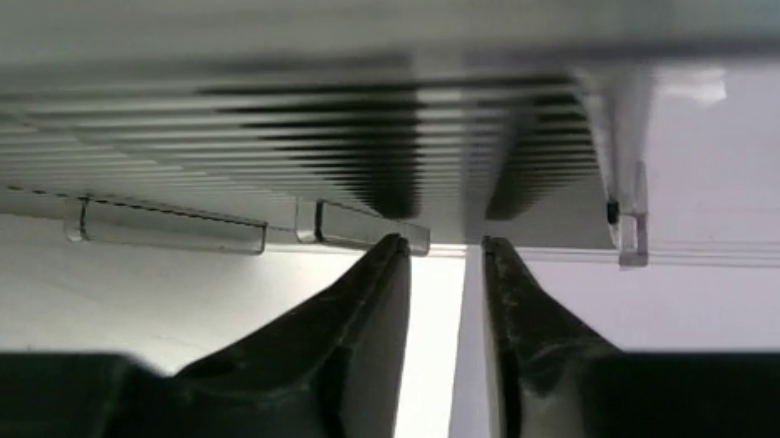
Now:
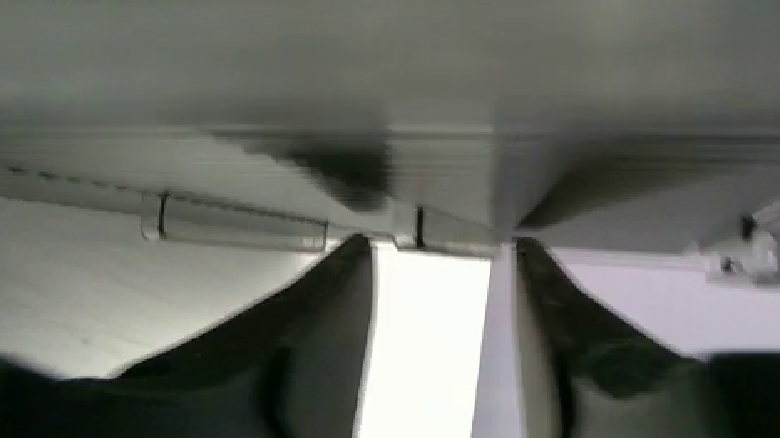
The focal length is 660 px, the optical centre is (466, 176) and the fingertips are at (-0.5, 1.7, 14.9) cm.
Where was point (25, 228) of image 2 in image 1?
out of view
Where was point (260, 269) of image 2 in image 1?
[189, 271]
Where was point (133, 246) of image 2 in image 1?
[59, 249]
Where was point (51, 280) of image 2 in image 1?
out of view
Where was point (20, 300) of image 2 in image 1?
out of view
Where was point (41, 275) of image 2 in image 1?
out of view
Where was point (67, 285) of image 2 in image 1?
[7, 290]
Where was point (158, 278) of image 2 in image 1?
[97, 281]
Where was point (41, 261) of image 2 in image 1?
out of view
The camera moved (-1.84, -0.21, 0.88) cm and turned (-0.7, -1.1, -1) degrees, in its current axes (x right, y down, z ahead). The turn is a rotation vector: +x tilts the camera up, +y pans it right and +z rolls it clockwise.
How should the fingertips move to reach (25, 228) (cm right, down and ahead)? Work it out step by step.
Match in image 1: out of view, so can't triangulate
Depth by eye ≈ 15.5 cm
Right of the camera = (x - centre x) * depth / focal length = (25 - 466) * 15.5 / 660 = -10.4 cm
Down from the camera = (y - centre y) * depth / focal length = (228 - 176) * 15.5 / 660 = 1.2 cm
From the fingertips = (right, down, depth) - fingertips = (-10.4, 1.2, 15.5) - (-0.5, 1.7, 14.9) = (-9.9, -0.5, 0.6) cm
Between the fingers? no
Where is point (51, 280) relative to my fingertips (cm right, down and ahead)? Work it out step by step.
Match in image 1: out of view, so can't triangulate
Depth by eye ≈ 16.3 cm
Right of the camera ≈ -10.4 cm
Down from the camera ≈ 2.6 cm
From the fingertips = (right, down, depth) - fingertips = (-10.4, 2.6, 16.3) - (-0.5, 1.7, 14.9) = (-9.9, 0.9, 1.4) cm
Between the fingers? no
